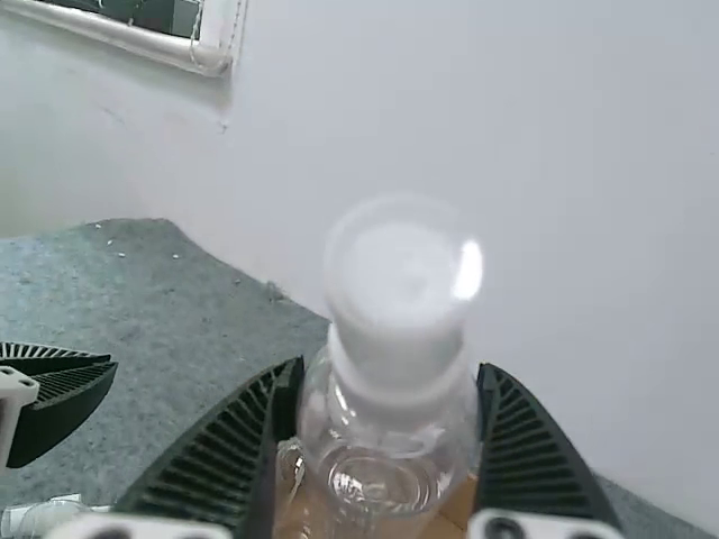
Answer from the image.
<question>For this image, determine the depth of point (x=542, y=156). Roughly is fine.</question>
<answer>458 mm</answer>
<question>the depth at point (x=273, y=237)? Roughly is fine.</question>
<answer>653 mm</answer>
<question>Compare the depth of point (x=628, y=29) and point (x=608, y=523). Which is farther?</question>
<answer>point (x=628, y=29)</answer>
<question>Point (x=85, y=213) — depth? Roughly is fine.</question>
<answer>865 mm</answer>
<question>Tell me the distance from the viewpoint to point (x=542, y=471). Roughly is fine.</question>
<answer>88 mm</answer>
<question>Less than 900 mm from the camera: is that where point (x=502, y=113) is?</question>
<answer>yes</answer>
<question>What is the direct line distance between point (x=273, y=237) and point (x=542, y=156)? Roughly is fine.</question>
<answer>346 mm</answer>
